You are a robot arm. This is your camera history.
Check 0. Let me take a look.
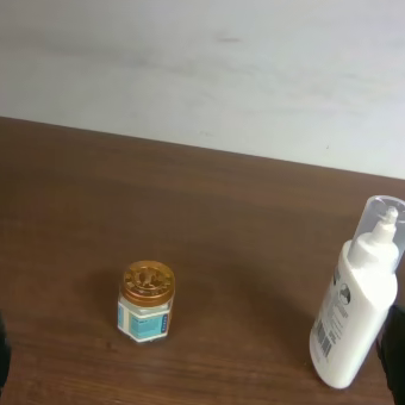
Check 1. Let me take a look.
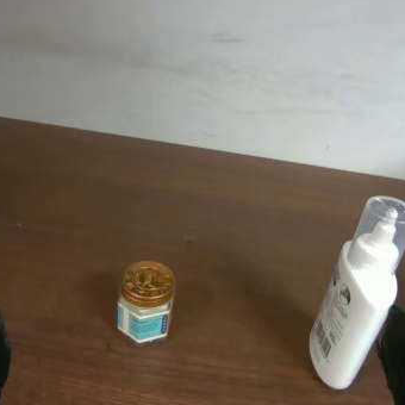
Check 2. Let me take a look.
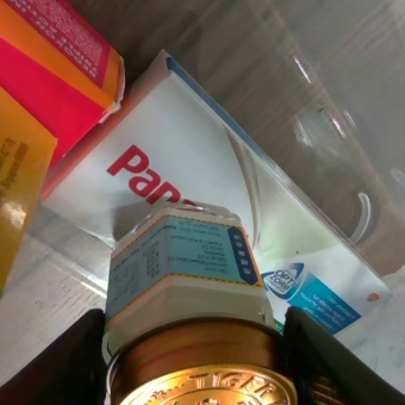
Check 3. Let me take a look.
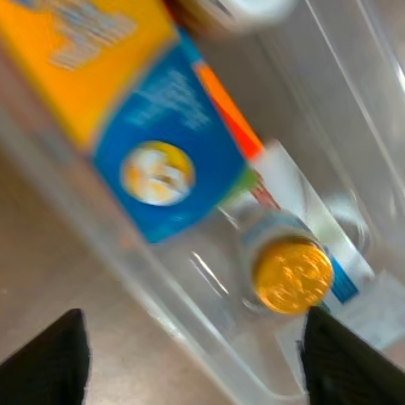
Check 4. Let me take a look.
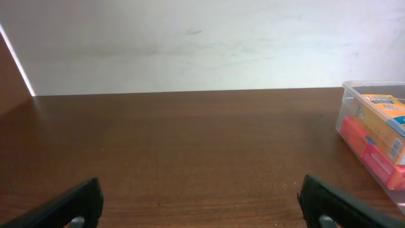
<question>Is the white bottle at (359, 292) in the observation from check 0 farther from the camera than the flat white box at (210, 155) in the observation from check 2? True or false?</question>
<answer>True.</answer>
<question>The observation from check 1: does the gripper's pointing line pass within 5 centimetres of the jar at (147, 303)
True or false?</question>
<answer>False.</answer>
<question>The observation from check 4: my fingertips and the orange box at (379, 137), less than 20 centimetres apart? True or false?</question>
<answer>False.</answer>
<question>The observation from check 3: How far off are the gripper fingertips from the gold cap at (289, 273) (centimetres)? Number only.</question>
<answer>10.6</answer>
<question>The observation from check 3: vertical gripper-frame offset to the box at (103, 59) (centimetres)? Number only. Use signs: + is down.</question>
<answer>-5.3</answer>
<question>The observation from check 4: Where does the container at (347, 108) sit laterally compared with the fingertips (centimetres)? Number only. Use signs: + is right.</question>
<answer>27.2</answer>
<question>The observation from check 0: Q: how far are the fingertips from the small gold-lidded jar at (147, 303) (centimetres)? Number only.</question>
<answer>18.2</answer>
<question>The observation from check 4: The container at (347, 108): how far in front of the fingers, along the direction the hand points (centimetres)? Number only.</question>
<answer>27.8</answer>
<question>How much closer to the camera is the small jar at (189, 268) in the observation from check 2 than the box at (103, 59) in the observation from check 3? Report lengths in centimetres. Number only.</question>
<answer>5.3</answer>
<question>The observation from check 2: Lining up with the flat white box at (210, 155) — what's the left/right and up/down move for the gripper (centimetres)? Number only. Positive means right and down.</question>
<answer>0.4, -3.4</answer>
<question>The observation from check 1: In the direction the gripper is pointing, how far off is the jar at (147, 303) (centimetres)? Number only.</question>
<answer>13.6</answer>
